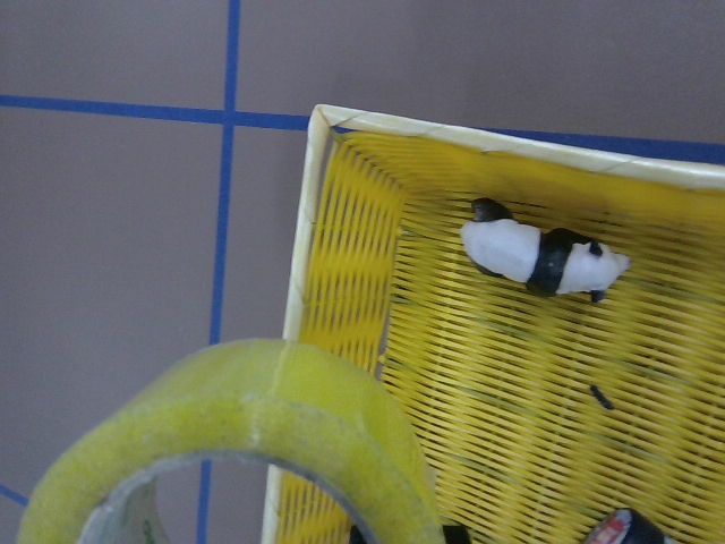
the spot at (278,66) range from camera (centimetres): 36.3
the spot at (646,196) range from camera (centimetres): 24.0
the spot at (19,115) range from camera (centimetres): 47.4
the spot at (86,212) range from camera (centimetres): 45.1
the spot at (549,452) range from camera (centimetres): 30.7
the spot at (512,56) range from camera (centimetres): 30.1
